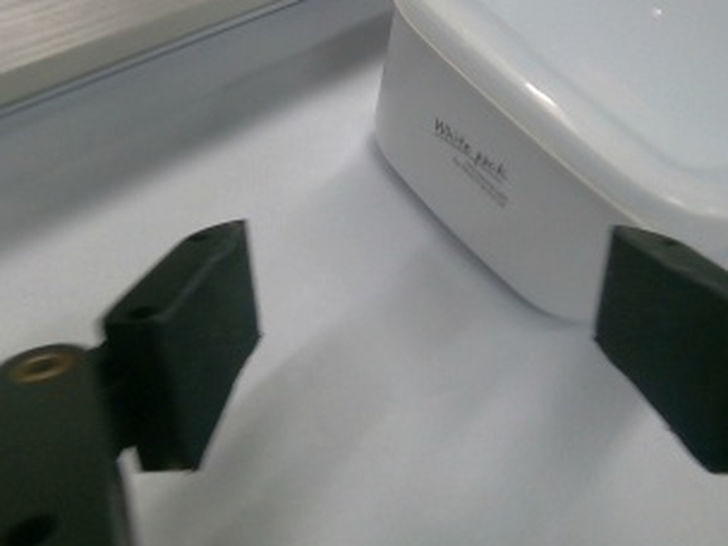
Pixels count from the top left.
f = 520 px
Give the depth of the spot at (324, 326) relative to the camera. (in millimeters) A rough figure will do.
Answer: approximately 145 millimetres
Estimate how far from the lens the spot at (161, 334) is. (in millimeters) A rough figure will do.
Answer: approximately 71 millimetres
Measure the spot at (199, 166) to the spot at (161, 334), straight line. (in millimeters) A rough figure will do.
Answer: approximately 107 millimetres
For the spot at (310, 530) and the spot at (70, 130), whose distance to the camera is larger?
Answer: the spot at (70, 130)
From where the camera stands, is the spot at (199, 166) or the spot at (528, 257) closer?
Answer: the spot at (528, 257)
